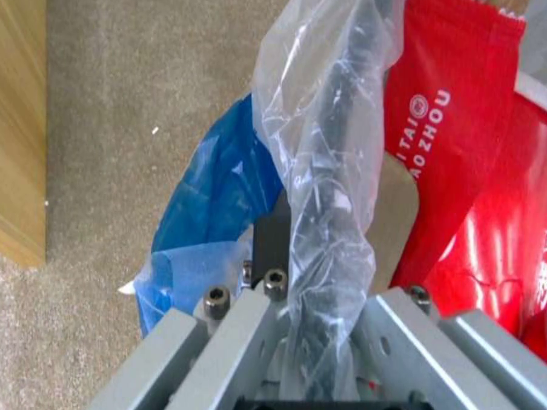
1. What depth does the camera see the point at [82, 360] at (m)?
Around 0.35m
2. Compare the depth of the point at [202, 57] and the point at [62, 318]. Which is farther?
The point at [202, 57]
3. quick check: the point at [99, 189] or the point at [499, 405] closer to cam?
The point at [499, 405]
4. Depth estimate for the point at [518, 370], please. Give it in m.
Around 0.07m
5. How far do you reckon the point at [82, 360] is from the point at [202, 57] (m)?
Around 0.40m
